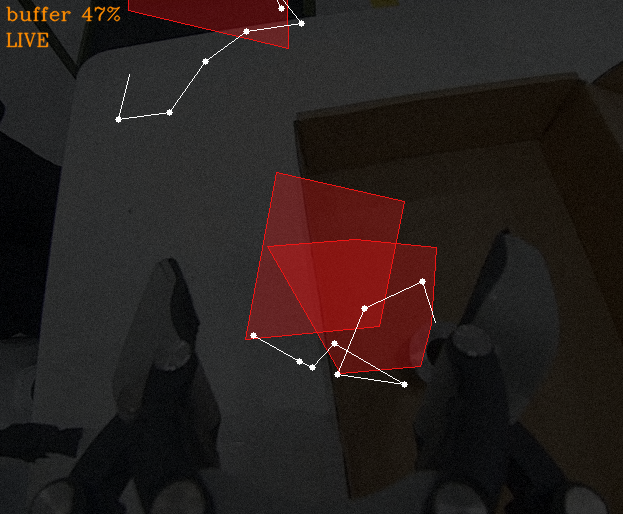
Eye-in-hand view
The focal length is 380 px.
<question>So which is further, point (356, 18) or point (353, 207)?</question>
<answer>point (356, 18)</answer>
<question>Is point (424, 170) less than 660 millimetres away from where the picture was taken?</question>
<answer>Yes.</answer>
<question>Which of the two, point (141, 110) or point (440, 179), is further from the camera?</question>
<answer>point (141, 110)</answer>
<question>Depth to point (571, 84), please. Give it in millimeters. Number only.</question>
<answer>247</answer>
